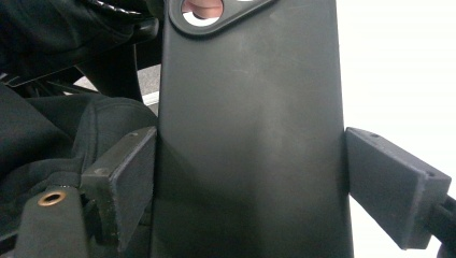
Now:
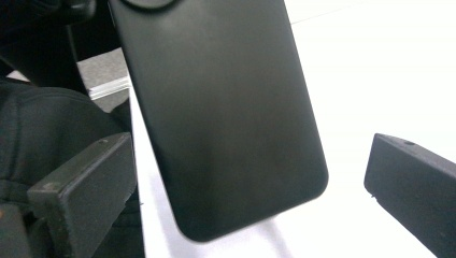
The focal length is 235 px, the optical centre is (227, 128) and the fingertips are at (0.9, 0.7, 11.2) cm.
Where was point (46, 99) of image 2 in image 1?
[117, 108]
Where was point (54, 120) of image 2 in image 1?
[123, 127]
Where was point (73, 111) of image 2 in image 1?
[138, 119]
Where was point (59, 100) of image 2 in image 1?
[127, 109]
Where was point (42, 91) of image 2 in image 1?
[113, 101]
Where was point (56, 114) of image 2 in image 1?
[125, 121]
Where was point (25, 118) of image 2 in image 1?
[101, 124]
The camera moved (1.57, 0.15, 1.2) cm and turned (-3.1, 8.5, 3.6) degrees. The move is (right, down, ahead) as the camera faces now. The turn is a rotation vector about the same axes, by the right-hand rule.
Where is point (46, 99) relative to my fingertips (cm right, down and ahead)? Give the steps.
In image 1: (117, 108)
Lens distortion: small
Without the rotation = (117, 108) rotated by (3.1, -8.5, -3.6) degrees = (69, 102)
Disparity in x = 69 - 46 = 23 px
Pixels from centre = 69 - 227 = -158 px
Depth = (focal length * move right - pixels from centre * move ahead) / disparity = (235 * 1.57 - (-158) * 1.2) / 23 = (368.95 - (-189.6)) / 23 = 558.55 / 23 = 24.3 cm
Right of the camera ≈ -18.9 cm
Down from the camera ≈ -3.1 cm
From the fingertips = (right, down, depth) - fingertips = (-18.9, -3.1, 24.3) - (0.9, 0.7, 11.2) = (-19.8, -3.8, 13.1) cm
Between the fingers? no
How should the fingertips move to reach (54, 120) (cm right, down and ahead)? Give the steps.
In image 1: (123, 127)
Lens distortion: small
Without the rotation = (123, 127) rotated by (3.1, -8.5, -3.6) degrees = (78, 122)
Disparity in x = 78 - 54 = 24 px
Pixels from centre = 78 - 227 = -149 px
Depth = (focal length * move right - pixels from centre * move ahead) / disparity = (235 * 1.57 - (-149) * 1.2) / 24 = (368.95 - (-178.8)) / 24 = 547.75 / 24 = 22.8 cm
Right of the camera ≈ -17.0 cm
Down from the camera ≈ -0.8 cm
From the fingertips = (right, down, depth) - fingertips = (-17.0, -0.8, 22.8) - (0.9, 0.7, 11.2) = (-17.9, -1.5, 11.6) cm
Between the fingers? no
